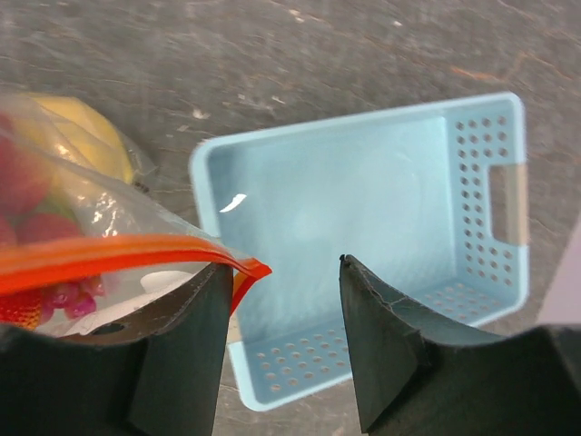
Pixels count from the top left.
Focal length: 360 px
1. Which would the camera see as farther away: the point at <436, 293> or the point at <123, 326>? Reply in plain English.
The point at <436, 293> is further away.
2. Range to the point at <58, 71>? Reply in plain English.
Its depth is about 10.5in.
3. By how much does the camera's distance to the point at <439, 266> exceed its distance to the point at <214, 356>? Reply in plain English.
Roughly 12.1in.
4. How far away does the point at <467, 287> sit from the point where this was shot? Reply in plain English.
15.5in.
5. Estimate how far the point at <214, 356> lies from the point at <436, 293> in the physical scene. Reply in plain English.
13.6in
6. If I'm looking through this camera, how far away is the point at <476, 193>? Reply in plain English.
Roughly 14.9in.
